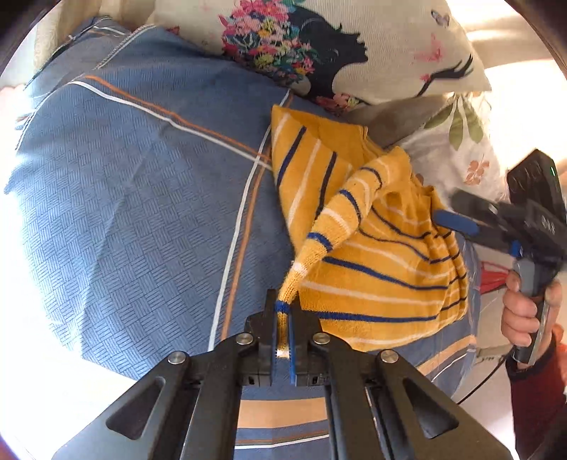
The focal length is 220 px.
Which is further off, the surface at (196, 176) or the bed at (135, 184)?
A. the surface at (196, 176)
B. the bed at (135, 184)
A

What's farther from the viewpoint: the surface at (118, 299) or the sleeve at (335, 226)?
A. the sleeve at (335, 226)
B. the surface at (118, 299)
A

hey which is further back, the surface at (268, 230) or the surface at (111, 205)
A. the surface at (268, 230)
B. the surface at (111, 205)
A

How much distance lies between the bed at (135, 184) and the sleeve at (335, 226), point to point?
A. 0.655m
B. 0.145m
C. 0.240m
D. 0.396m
B

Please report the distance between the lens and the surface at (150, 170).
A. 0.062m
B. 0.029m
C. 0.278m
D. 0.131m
D

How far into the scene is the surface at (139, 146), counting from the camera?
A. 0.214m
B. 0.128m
B

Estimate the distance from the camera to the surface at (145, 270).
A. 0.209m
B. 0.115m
B

